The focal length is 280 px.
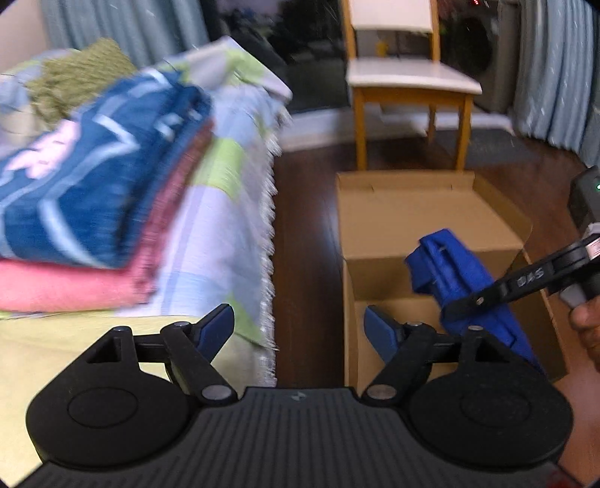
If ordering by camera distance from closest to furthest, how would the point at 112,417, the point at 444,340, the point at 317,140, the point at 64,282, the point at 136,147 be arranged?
the point at 112,417 < the point at 444,340 < the point at 64,282 < the point at 136,147 < the point at 317,140

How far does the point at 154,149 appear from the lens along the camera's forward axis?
29.5 centimetres

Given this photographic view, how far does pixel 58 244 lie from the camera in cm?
17.1

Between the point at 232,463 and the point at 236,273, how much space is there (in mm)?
346

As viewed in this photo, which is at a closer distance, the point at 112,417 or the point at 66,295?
the point at 112,417

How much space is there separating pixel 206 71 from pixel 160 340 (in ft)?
3.228

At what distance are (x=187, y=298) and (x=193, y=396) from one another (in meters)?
0.255

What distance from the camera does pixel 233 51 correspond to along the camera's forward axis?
0.779 meters

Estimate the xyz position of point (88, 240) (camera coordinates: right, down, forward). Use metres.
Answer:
(-0.182, -0.008, 0.192)

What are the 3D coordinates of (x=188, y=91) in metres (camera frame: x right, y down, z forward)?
(-0.180, -0.254, 0.378)

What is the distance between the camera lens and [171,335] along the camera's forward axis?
0.287ft

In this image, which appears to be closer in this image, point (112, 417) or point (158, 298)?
point (112, 417)

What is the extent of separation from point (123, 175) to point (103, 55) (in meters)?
0.618

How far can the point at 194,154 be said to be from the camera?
0.415 metres

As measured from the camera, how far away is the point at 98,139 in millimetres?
251

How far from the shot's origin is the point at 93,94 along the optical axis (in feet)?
1.544

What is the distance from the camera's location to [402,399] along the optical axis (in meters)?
0.061

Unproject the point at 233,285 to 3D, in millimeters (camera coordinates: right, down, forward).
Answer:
(-87, 47, 363)

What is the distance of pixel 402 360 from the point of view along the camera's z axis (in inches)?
2.93

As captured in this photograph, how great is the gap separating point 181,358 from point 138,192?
0.252 metres

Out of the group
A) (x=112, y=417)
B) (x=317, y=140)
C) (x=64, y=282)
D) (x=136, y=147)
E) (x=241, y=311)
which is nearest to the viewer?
(x=112, y=417)

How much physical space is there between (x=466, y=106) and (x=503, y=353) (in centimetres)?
93.1

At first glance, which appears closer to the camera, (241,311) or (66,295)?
(66,295)
